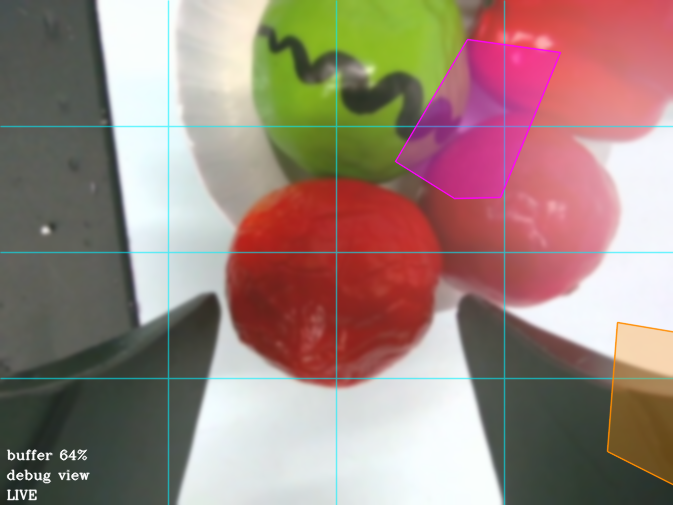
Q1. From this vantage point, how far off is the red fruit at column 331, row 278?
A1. 12.2 cm.

